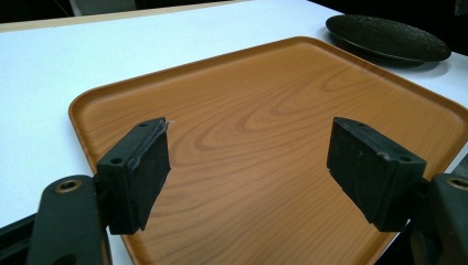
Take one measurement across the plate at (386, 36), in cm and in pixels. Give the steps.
Actual size ≈ 20.3 cm
Edges: (327, 28), (450, 52)
Size in the image = √((450 - 327)² + (52 - 28)²) = 125 px
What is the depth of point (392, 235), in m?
0.167
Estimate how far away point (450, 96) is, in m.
0.333
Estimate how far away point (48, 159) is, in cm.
19.4
